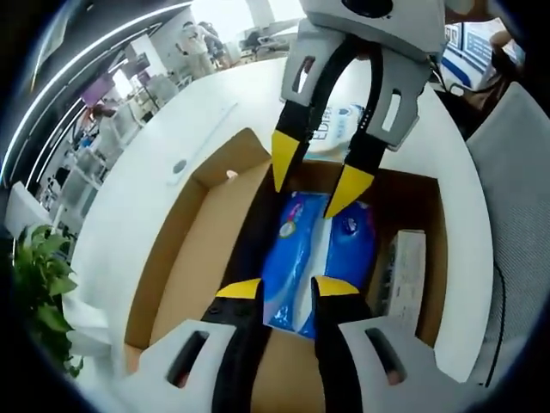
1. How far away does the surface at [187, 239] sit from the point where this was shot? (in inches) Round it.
9 inches
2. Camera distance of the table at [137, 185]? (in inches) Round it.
15 inches
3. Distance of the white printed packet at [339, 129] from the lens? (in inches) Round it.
8 inches
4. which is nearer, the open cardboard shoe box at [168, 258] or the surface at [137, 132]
The open cardboard shoe box at [168, 258]
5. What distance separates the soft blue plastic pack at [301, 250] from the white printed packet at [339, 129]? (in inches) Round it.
6 inches
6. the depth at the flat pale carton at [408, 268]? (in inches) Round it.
4 inches
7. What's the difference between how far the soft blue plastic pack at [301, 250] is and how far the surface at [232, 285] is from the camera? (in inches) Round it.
2 inches
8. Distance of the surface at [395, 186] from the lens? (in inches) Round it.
5 inches
